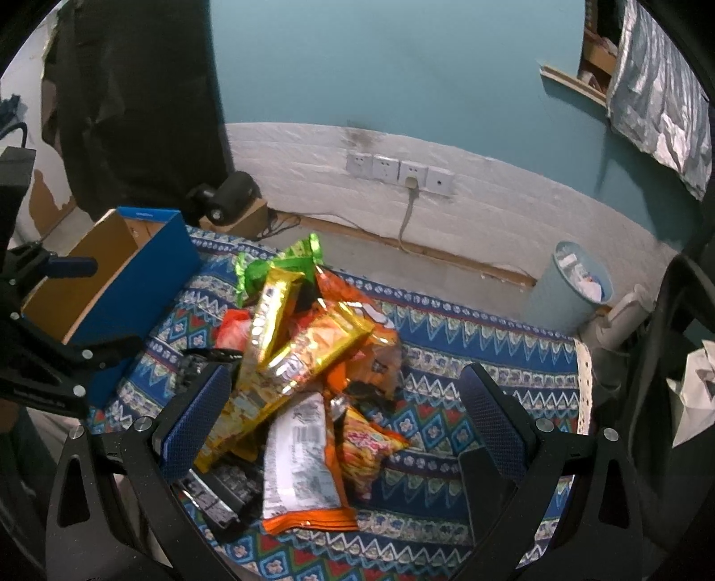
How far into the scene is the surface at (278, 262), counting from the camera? Around 34.3 cm.
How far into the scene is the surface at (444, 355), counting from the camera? Around 33.1 cm.
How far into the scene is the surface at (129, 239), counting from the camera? Around 45.0 cm.
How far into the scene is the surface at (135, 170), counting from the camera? Around 60.1 cm.
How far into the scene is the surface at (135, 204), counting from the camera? Around 65.2 cm.
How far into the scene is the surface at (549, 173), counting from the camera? Around 57.7 cm.
